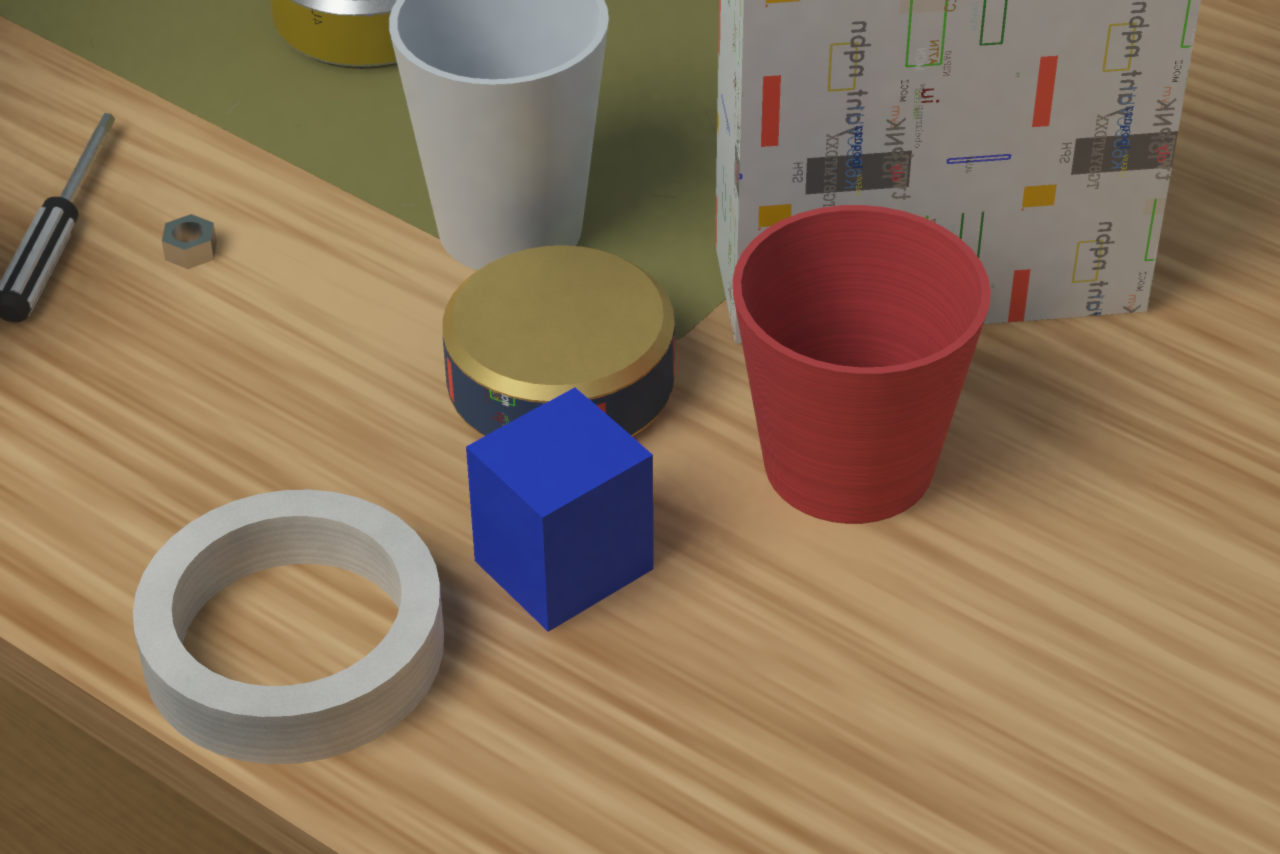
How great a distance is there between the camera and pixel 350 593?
0.878 metres

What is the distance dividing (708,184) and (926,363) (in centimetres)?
22.7

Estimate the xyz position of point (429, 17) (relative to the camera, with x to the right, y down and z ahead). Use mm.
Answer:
(-81, -157, 975)

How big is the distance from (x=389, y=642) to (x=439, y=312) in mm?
191

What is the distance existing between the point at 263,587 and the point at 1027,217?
1.014 ft

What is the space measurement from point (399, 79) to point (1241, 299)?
1.200 feet

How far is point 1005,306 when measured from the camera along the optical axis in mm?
969

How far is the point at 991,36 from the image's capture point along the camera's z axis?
2.888 feet

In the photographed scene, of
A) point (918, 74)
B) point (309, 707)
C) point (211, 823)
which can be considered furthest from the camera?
point (211, 823)

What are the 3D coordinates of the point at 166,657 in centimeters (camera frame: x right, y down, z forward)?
(-15.4, 7.5, 82.6)

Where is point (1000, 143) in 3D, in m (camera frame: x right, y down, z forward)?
(0.129, -0.102, 0.914)

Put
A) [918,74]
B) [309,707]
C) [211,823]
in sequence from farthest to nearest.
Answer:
[211,823] → [918,74] → [309,707]

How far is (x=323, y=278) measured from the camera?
99.8 centimetres

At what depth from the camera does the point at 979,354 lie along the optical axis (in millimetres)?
963

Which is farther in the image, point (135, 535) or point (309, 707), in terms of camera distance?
point (135, 535)

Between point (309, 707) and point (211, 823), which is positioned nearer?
point (309, 707)

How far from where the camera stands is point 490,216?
0.973m

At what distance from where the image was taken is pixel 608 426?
856 mm

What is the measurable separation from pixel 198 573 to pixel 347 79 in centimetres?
30.3

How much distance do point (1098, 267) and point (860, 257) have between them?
0.362 ft

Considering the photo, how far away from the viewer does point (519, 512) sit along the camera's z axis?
0.839 metres

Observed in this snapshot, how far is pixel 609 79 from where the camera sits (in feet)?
3.576
